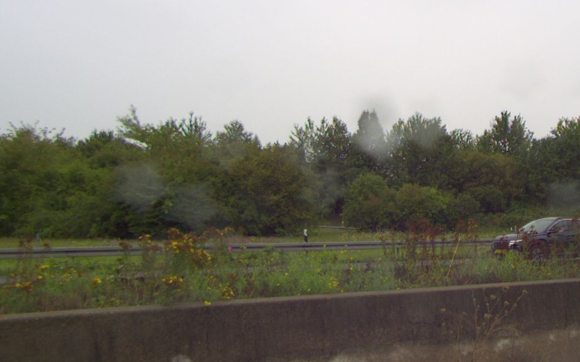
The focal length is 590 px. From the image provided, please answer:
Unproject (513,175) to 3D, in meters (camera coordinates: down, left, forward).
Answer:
(-0.65, -23.64, 59.84)

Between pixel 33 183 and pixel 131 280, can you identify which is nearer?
pixel 131 280

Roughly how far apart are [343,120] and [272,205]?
33426 millimetres

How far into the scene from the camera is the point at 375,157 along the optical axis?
64.0 metres

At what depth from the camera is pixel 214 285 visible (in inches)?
175

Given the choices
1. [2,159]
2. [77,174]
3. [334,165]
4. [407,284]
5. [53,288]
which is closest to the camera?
[53,288]

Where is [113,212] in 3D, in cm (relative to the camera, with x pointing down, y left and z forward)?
(170, 954, 3475)

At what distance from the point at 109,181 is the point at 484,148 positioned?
144 feet

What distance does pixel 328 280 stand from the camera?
521cm

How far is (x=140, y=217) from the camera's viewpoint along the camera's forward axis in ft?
110

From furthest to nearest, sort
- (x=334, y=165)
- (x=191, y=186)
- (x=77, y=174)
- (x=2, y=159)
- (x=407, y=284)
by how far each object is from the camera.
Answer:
(x=334, y=165)
(x=2, y=159)
(x=77, y=174)
(x=191, y=186)
(x=407, y=284)

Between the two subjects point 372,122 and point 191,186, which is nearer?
point 191,186

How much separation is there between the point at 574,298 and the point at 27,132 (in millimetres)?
43255

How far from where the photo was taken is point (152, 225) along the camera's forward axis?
1348 inches

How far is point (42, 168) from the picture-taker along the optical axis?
4050 cm

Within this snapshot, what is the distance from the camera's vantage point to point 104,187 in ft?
114

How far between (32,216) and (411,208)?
22715 mm

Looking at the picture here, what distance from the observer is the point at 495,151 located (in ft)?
207

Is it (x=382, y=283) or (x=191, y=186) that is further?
(x=191, y=186)

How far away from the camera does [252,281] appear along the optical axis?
462 cm

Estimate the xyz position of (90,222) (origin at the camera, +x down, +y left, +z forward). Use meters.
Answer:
(2.19, 10.53, 34.19)

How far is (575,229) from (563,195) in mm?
57791

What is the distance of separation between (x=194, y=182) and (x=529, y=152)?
3929 centimetres
